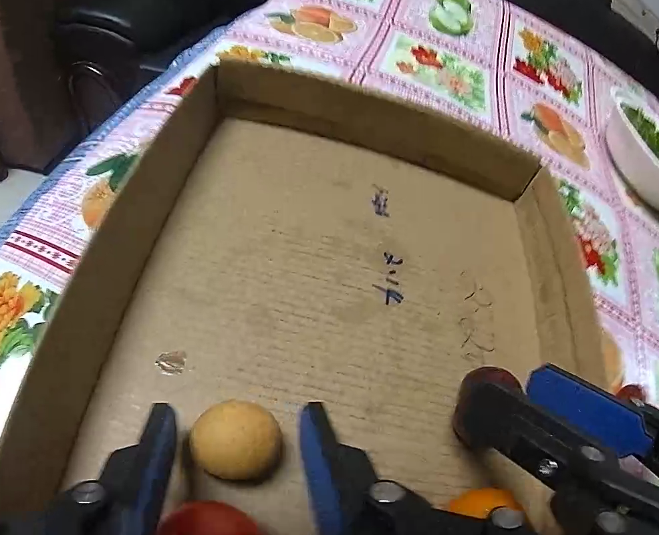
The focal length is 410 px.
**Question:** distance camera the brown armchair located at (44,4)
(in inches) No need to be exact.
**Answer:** 31

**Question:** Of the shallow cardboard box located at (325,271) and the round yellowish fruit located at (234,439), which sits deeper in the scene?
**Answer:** shallow cardboard box

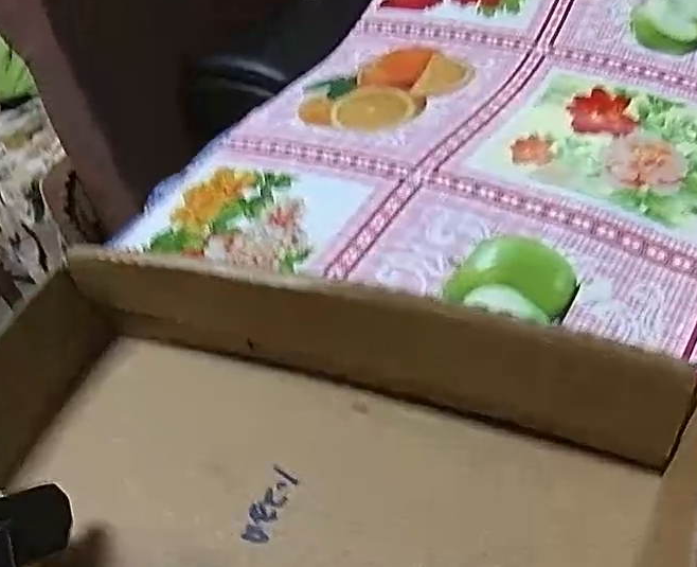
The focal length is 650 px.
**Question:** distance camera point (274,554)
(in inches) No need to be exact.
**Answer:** 6

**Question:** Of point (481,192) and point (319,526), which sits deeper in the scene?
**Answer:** point (481,192)

